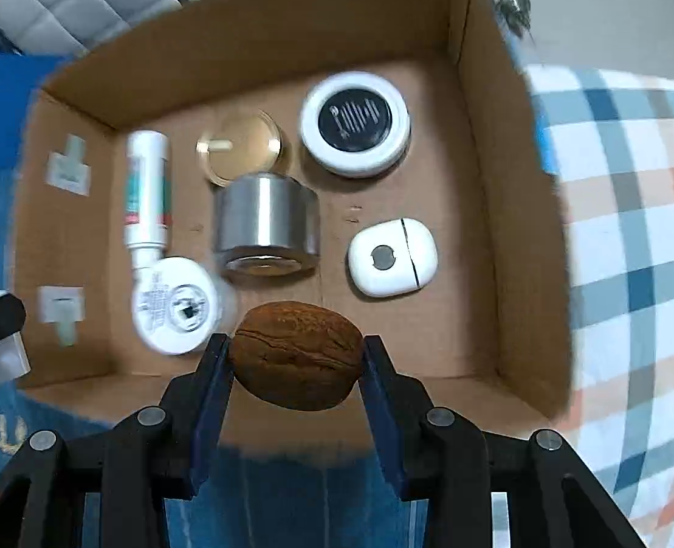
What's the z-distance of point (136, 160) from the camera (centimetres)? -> 27.7 cm.
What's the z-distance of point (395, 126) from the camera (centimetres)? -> 24.6 cm.
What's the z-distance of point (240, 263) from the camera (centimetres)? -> 23.6 cm.
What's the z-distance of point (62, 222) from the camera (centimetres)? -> 25.8 cm.
